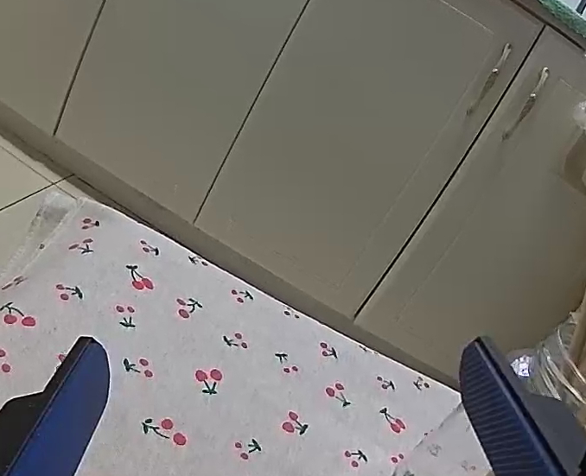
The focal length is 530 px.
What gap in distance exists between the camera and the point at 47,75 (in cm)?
102.6

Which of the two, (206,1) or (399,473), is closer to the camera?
(399,473)

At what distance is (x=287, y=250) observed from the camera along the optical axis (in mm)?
1057

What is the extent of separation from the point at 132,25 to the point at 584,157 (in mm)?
860

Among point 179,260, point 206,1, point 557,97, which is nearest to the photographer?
point 179,260

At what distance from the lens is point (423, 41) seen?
0.845 m

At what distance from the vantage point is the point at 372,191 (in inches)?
38.07

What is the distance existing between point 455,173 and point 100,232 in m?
0.749

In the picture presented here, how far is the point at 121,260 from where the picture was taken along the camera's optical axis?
0.281 metres

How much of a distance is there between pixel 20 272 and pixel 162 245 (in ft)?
0.293

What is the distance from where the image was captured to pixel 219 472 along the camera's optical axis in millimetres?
205

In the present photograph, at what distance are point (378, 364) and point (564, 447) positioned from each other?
25.5 cm

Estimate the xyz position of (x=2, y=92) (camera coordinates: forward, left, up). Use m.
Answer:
(1.069, 0.673, 0.328)

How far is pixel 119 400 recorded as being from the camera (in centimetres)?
20.9

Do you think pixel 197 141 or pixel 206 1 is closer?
pixel 206 1

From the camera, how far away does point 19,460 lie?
72 mm

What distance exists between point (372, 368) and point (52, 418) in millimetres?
260

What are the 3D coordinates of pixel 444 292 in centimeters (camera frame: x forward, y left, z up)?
(100.4, -29.4, -10.7)

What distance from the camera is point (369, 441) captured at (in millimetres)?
268

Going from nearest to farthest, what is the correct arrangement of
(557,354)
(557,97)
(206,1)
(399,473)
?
(557,354), (399,473), (557,97), (206,1)

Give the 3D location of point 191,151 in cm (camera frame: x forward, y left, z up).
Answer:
(102.2, 19.8, 16.8)

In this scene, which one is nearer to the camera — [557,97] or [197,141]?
[557,97]

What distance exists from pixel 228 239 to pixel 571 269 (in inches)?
26.78
